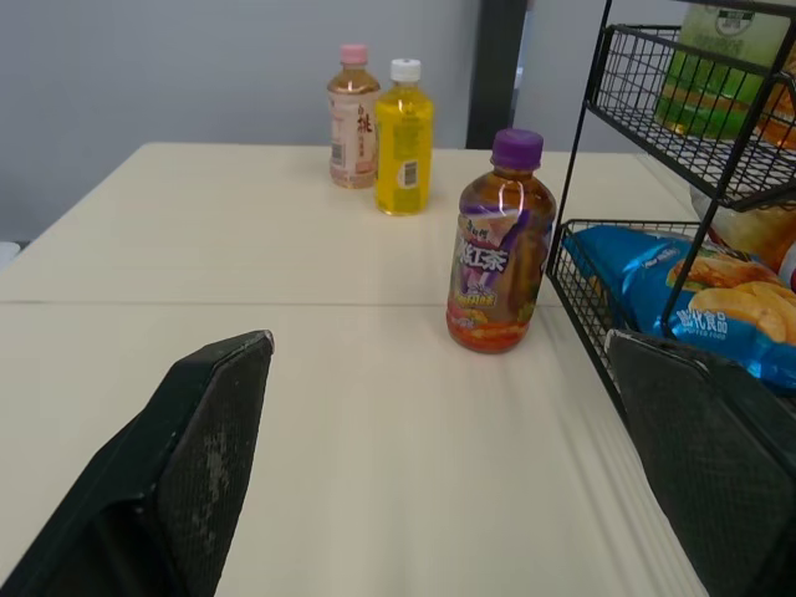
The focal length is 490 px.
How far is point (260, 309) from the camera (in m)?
0.399
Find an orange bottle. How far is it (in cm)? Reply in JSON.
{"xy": [506, 208], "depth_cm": 30.3}
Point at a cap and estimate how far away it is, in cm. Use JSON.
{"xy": [515, 148], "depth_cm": 29.2}
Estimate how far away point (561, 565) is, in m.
0.235
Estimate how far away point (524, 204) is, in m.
0.303
